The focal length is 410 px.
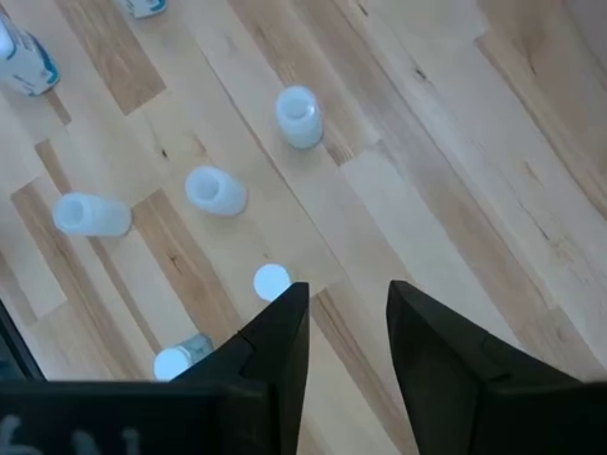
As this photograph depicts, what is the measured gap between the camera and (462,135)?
13.61 inches

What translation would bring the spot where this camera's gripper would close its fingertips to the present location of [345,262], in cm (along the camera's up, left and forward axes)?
(-0.9, -2.4, 23.9)

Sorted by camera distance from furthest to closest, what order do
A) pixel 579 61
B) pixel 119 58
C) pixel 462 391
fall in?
pixel 119 58, pixel 579 61, pixel 462 391

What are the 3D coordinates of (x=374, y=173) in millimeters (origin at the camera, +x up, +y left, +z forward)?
(46, -61, 350)

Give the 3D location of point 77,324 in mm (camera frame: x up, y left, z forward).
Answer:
(-87, 202, 366)

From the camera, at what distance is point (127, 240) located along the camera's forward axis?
1.203 feet

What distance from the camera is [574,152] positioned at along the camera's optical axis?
0.336 metres

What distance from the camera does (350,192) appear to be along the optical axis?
35.1 cm

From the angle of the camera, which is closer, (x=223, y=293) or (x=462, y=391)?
(x=462, y=391)

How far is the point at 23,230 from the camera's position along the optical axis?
14.83 inches

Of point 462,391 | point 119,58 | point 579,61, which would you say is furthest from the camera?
point 119,58

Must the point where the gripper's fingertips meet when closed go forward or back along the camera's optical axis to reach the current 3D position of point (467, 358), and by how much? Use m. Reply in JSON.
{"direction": "back", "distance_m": 0.045}

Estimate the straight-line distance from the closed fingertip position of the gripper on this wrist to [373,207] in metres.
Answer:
0.247

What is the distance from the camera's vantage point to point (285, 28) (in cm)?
36.6

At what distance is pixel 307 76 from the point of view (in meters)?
0.361

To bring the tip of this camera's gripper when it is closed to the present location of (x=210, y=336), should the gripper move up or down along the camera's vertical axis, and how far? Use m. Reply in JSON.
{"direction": "down", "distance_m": 0.074}

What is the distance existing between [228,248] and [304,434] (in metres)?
0.170

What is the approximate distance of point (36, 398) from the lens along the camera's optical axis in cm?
3.4

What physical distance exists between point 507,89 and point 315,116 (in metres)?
0.173

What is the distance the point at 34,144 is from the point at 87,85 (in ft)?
0.243

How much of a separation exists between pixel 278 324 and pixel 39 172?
15.33 inches

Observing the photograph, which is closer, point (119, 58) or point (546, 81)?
point (546, 81)

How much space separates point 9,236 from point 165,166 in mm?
160

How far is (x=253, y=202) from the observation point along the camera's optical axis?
0.359 metres

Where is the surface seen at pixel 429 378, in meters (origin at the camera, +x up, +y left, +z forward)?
(-0.028, -0.023, 0.075)

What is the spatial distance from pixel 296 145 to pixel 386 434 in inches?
9.92

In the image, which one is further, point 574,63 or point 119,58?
point 119,58
